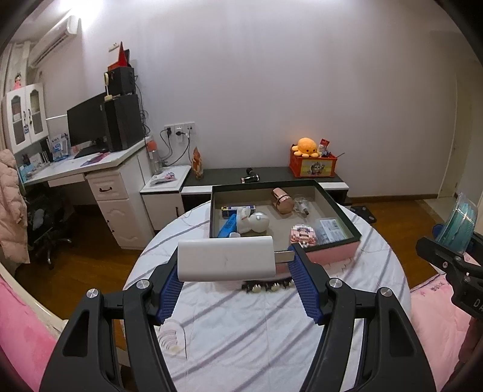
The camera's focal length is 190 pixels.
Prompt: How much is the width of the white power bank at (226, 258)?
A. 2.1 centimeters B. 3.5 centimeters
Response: A.

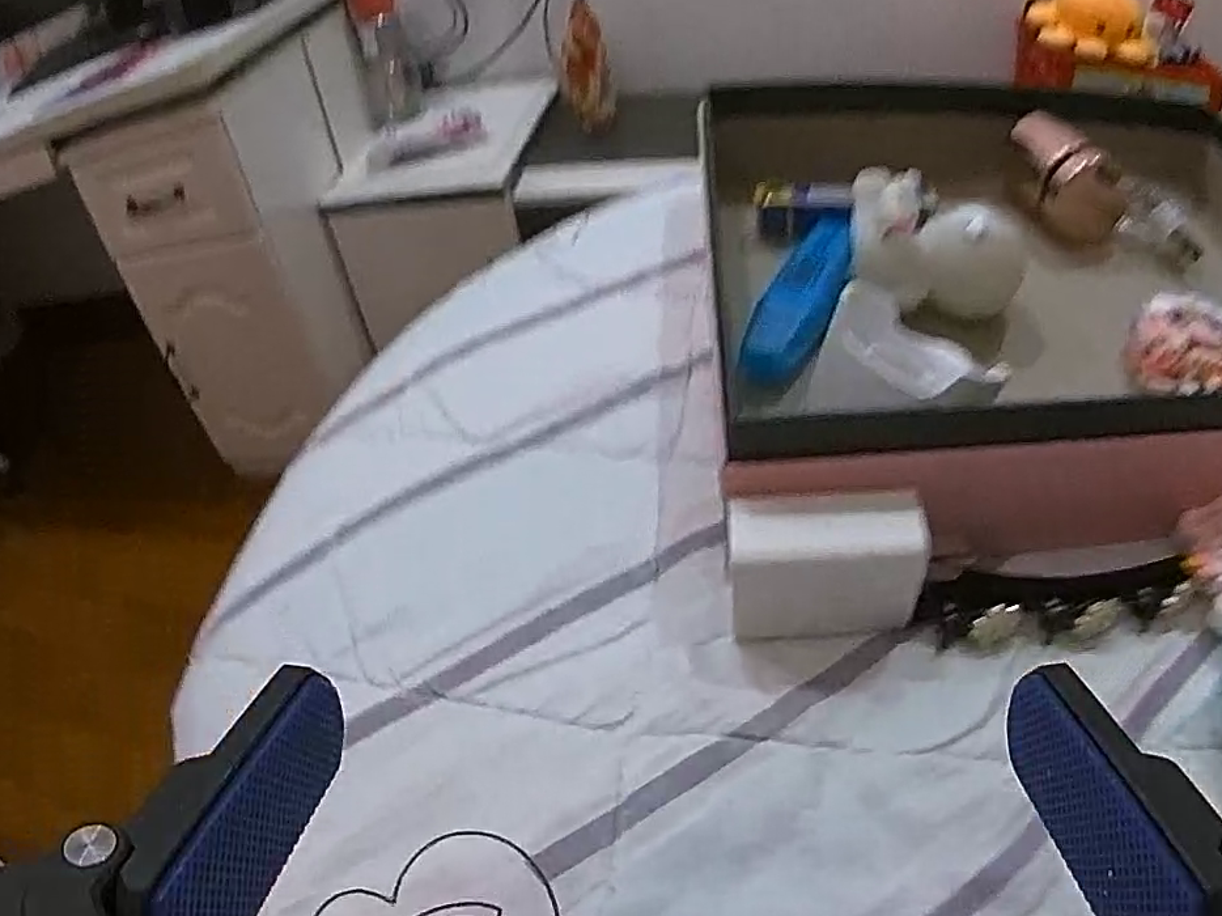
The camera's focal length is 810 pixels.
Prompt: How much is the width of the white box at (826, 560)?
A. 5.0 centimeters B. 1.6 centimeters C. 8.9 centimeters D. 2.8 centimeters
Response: A.

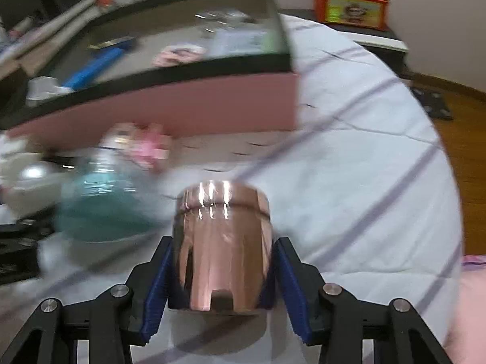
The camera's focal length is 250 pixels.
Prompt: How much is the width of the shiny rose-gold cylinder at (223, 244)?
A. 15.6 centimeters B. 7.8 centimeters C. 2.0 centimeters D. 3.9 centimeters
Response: D.

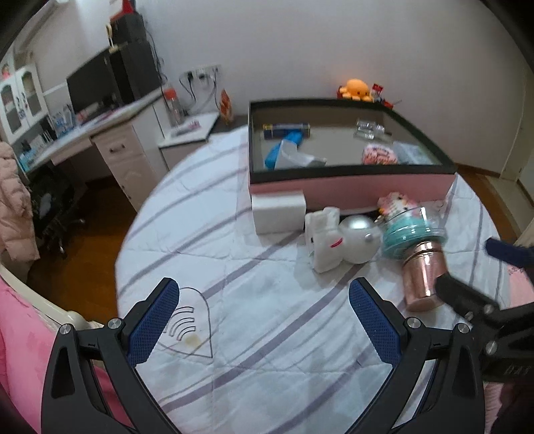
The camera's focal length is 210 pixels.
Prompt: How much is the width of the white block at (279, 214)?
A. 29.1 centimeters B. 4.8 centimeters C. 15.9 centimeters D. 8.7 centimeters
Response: B.

